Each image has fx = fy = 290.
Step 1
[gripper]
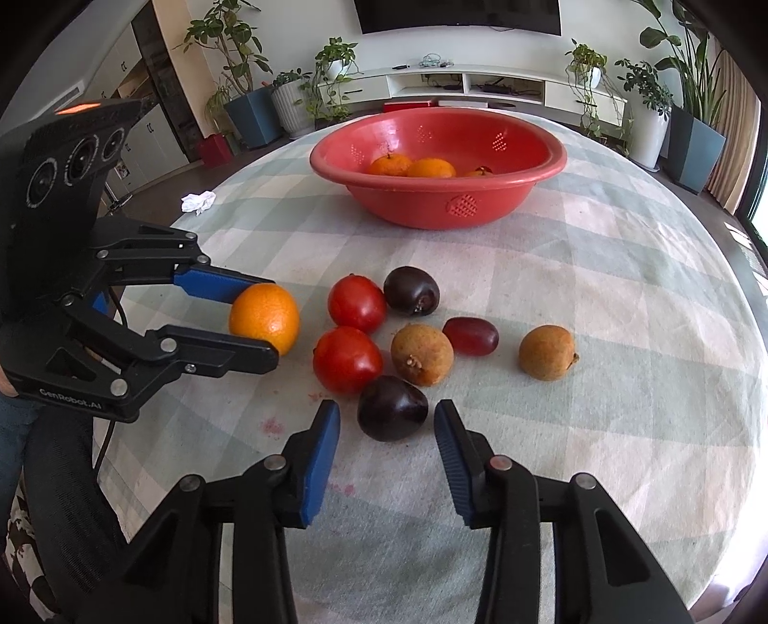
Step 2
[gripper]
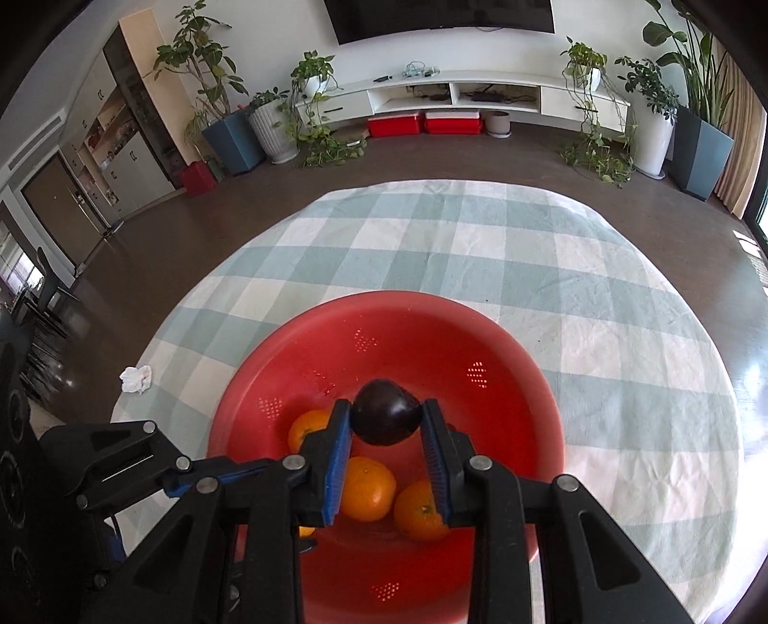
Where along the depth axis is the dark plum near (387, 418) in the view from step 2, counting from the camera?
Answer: Looks like 4.2 inches.
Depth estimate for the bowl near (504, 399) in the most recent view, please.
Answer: 5.9 inches, roughly.
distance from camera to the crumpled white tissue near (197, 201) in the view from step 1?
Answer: Estimated at 11.7 inches.
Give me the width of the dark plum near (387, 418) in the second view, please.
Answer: 1.1 inches, roughly.
